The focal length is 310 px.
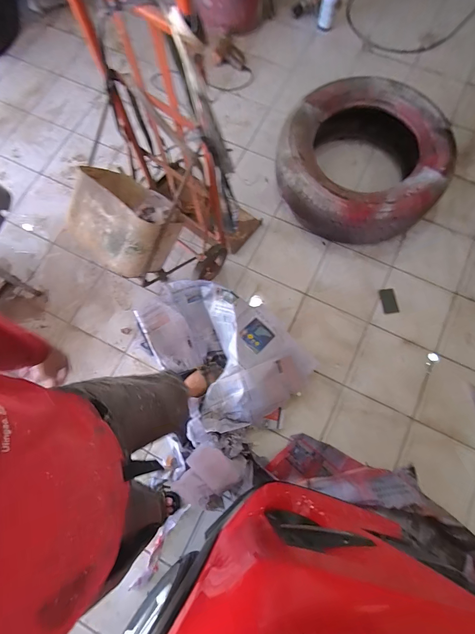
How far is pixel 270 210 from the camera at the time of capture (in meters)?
1.546

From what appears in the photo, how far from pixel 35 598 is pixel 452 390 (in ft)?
4.833

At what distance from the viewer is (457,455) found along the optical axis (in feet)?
3.929

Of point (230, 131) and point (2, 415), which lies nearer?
point (2, 415)

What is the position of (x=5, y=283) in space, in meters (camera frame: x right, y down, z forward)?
(-0.962, -0.137, 1.285)

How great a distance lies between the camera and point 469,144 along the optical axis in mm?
1568

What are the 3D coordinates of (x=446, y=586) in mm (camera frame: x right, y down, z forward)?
(374, 481, 554)

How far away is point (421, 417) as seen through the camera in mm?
1247

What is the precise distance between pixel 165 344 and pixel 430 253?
4.219 feet

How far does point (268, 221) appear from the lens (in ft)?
4.851

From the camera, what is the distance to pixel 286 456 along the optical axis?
1.181m

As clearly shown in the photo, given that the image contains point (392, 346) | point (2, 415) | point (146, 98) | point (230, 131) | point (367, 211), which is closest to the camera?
point (2, 415)

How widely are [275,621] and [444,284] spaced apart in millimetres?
1443

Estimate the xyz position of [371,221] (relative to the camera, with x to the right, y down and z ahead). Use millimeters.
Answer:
(530, -379, 1226)

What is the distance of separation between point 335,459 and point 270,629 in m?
0.839

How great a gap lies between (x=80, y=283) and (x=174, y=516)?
1044 millimetres

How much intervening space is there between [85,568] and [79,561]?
0.037 feet

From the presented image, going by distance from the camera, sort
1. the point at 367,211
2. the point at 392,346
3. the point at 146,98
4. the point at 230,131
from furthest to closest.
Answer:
the point at 230,131 → the point at 392,346 → the point at 367,211 → the point at 146,98

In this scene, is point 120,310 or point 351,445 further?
point 120,310

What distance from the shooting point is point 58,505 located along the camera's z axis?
10.83 inches

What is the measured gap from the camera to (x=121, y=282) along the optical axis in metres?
1.436

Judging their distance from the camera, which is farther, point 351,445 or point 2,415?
point 351,445

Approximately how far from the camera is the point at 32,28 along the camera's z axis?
1770 mm
